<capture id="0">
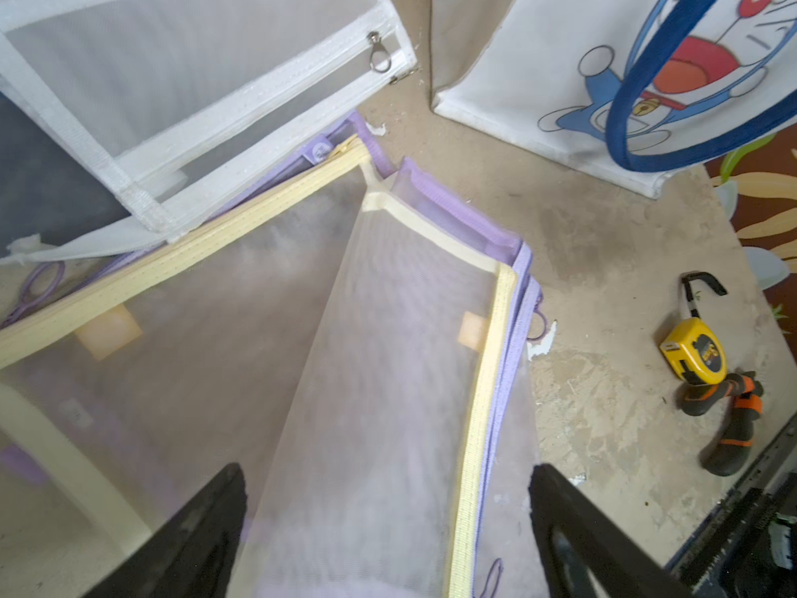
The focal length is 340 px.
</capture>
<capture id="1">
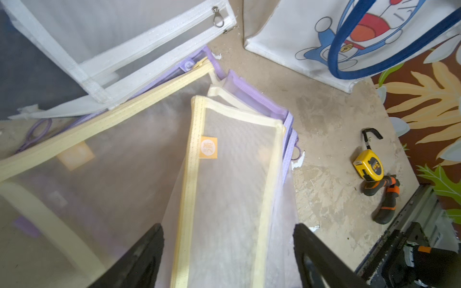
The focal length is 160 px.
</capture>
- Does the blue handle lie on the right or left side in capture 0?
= right
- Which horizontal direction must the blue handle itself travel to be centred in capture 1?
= left
